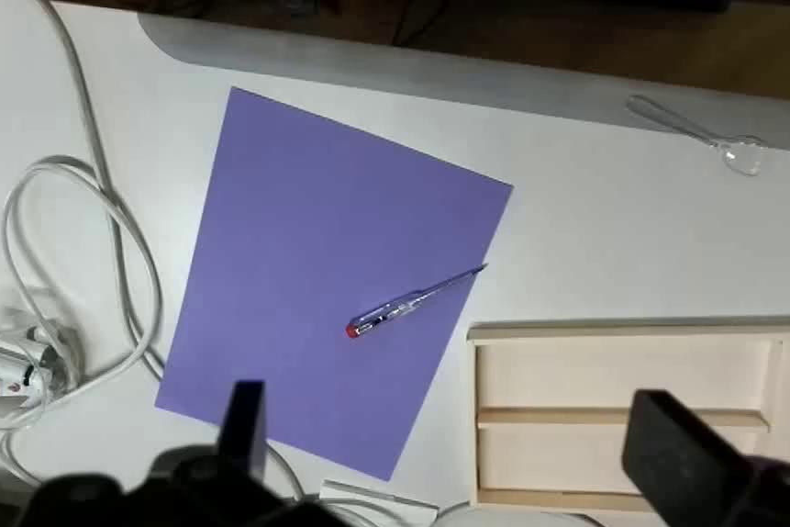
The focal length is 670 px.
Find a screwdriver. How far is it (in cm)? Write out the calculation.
Pixel: (411, 299)
Edge pixels: (345, 332), (485, 265)
Apparent span = sqrt((485 - 345)**2 + (332 - 265)**2) = 155 px
Real span ~ 14.3 cm
Distance from the camera = focal length * real span / apparent span = 670 * 14.3 / 155 = 61.8 cm
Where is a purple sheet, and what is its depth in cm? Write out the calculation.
Pixel: (284, 249)
Edge pixels: (270, 435), (373, 135)
Apparent span = sqrt((373 - 270)**2 + (435 - 135)**2) = 317 px
Real span ~ 32.2 cm
Distance from the camera = focal length * real span / apparent span = 670 * 32.2 / 317 = 68.1 cm
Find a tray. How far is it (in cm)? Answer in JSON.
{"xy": [614, 366], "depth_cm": 60.6}
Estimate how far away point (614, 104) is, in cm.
53.3
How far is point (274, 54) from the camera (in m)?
0.573
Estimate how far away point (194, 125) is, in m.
0.608
